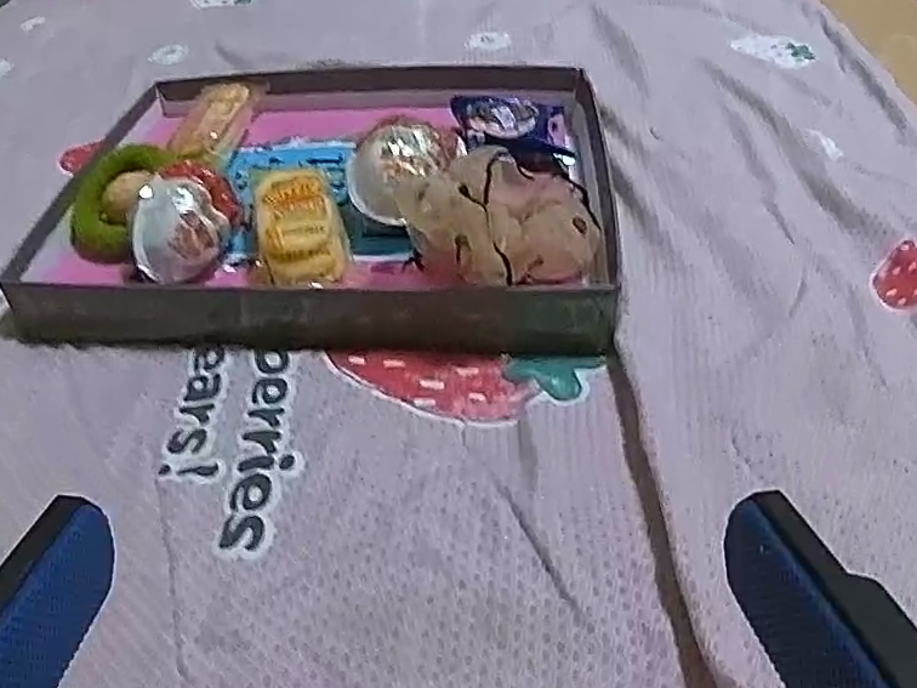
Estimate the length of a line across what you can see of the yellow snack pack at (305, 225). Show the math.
Real span: about 4.2 cm
Endpoints: (255, 232), (341, 221)
Span in the image = sqrt((341 - 255)^2 + (232 - 221)^2) = 87 px
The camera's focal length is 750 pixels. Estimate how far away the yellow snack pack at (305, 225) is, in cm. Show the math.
Distance from the camera = focal length * real span / span in the image = 750 * 4.2 / 87 = 36.2 cm
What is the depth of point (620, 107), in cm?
47.9
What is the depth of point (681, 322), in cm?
31.6
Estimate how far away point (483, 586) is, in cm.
22.1
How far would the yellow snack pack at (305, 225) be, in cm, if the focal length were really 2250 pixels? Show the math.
Distance from the camera = focal length * real span / span in the image = 2250 * 4.2 / 87 = 108.6 cm
